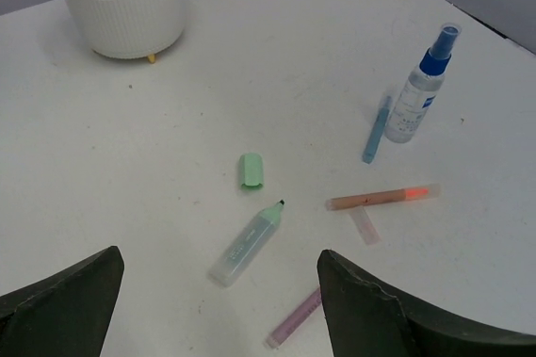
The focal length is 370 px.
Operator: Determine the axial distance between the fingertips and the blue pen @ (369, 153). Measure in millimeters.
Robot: Approx. 229 millimeters
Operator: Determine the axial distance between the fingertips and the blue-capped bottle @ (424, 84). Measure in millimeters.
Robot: Approx. 241 millimeters
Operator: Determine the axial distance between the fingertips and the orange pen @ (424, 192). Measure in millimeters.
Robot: Approx. 179 millimeters
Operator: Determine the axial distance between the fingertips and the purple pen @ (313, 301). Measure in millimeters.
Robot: Approx. 64 millimeters
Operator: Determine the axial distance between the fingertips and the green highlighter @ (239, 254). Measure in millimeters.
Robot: Approx. 107 millimeters
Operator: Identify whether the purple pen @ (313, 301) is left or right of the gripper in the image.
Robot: Right
